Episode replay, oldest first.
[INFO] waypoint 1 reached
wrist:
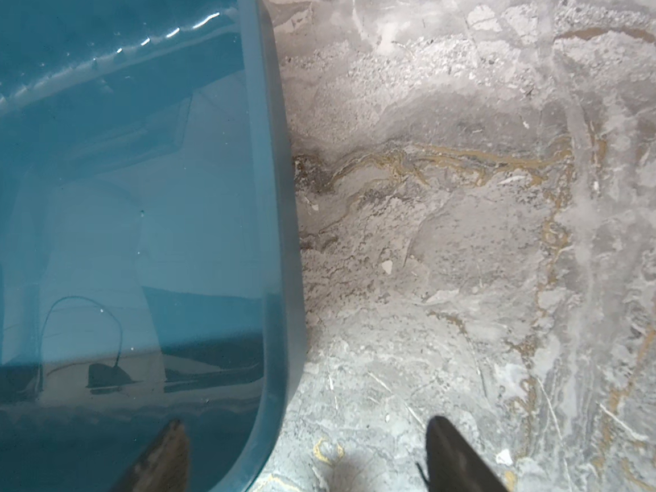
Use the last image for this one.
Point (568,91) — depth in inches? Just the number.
6.7

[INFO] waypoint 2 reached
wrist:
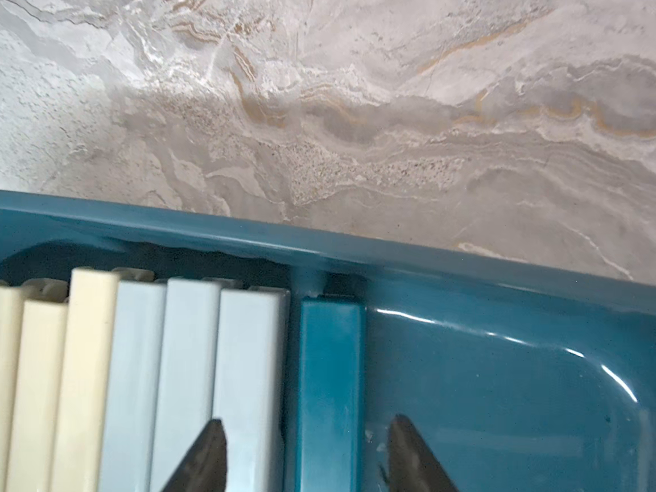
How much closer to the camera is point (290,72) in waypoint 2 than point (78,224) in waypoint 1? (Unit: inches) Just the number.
1.3

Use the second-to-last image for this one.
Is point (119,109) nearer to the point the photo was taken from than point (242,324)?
no

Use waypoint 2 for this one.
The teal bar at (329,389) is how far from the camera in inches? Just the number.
6.2

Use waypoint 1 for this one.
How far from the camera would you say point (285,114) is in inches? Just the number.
7.6

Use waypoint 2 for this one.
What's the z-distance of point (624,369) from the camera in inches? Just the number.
6.3

